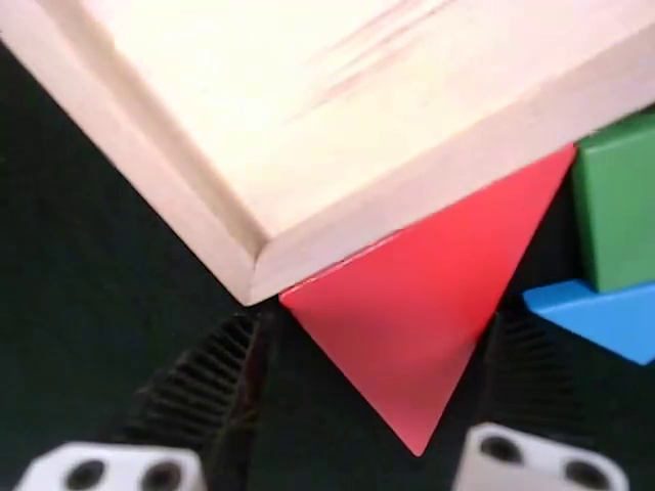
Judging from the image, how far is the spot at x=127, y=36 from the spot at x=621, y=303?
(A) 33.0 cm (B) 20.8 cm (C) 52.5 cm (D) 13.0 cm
(D) 13.0 cm
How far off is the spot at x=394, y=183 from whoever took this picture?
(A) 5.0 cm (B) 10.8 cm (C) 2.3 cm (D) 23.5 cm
(B) 10.8 cm
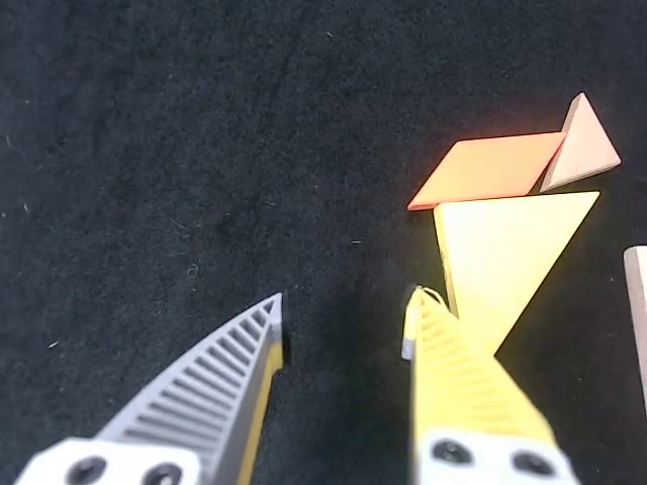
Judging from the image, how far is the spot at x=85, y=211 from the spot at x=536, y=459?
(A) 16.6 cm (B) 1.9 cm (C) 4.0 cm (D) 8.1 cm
(A) 16.6 cm
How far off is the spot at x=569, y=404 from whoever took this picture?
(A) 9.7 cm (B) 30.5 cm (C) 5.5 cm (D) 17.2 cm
(D) 17.2 cm
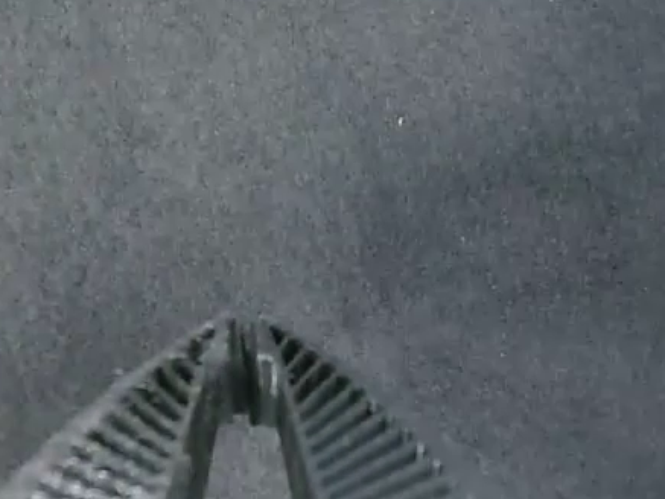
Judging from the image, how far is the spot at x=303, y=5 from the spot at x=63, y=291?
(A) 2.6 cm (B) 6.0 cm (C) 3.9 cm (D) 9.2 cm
(D) 9.2 cm
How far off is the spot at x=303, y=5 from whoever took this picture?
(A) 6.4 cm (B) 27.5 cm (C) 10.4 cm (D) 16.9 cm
(D) 16.9 cm
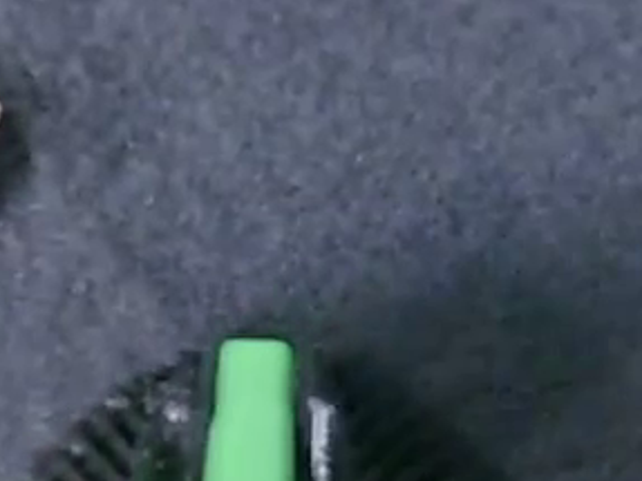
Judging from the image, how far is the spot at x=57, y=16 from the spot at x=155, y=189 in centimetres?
2.2 cm.
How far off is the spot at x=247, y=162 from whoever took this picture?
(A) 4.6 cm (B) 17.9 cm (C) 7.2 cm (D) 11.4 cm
(D) 11.4 cm
